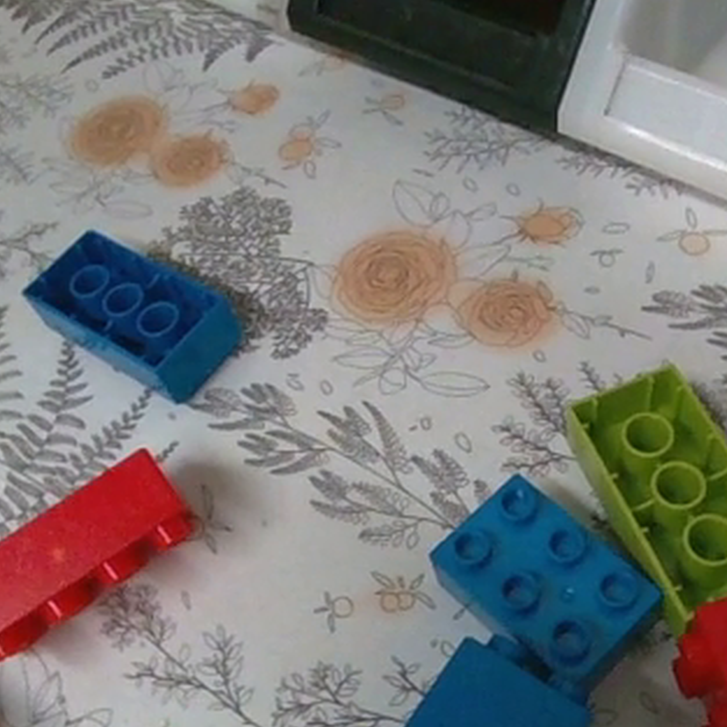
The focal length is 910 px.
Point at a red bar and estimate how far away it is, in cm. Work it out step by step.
Position in the image: (56, 553)
Edge pixels: (33, 520), (89, 606)
Apparent size = sqrt((89 - 33)^2 + (606 - 520)^2) = 103 px
Actual size ≈ 2.7 cm
Distance = focal length * actual size / apparent size = 910 * 2.7 / 103 = 23.9 cm
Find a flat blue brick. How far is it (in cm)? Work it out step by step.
Position in the image: (544, 574)
Edge pixels: (470, 514), (622, 647)
Apparent size = sqrt((622 - 470)^2 + (647 - 514)^2) = 202 px
Actual size ≈ 4.8 cm
Distance = focal length * actual size / apparent size = 910 * 4.8 / 202 = 21.6 cm
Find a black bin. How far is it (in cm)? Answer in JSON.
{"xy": [451, 33], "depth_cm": 30.7}
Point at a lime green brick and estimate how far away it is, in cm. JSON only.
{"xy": [684, 491], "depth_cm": 22.8}
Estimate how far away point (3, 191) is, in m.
0.354
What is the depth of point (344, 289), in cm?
30.1
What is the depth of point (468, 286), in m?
0.294
